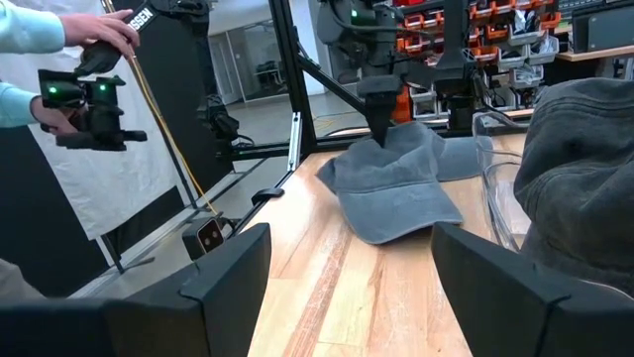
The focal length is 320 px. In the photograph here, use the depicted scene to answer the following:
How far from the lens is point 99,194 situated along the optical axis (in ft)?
7.17

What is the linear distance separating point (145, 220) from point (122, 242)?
250 millimetres

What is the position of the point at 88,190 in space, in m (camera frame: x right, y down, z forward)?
(-1.537, 0.066, 2.120)

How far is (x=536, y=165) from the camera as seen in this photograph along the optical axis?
233 millimetres

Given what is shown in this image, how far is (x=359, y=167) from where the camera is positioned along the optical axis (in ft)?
1.58

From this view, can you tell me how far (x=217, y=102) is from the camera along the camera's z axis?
2.807ft

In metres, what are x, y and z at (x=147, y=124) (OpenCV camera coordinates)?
(-1.364, -0.447, 2.529)

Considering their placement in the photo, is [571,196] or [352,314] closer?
[571,196]

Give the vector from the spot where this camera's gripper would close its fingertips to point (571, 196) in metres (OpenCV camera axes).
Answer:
(0.134, -0.009, 0.074)

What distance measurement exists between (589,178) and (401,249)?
0.23 metres

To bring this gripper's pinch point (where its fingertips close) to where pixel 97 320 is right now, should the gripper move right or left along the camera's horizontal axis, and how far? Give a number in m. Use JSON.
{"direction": "left", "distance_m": 0.036}

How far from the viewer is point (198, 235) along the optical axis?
42.9cm

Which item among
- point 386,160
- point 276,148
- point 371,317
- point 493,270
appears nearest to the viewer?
point 493,270

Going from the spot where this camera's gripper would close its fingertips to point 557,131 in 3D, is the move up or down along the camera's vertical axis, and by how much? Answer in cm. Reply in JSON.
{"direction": "up", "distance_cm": 5.4}

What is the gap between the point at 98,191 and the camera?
218.6cm

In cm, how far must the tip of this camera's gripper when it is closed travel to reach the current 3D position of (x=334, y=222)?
37.4

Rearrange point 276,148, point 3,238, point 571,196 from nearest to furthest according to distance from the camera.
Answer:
point 571,196
point 276,148
point 3,238

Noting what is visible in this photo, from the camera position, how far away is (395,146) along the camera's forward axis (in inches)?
18.88

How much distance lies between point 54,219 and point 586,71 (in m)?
3.49

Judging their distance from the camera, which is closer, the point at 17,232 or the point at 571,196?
the point at 571,196

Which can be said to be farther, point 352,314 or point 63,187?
point 63,187

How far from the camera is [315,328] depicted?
0.996ft

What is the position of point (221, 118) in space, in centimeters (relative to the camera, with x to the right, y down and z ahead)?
(-26.6, -17.0, 87.3)

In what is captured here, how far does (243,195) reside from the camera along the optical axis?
3.08 m

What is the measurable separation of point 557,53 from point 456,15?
1.96 meters

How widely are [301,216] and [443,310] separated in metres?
0.27

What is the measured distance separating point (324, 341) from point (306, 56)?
64.3cm
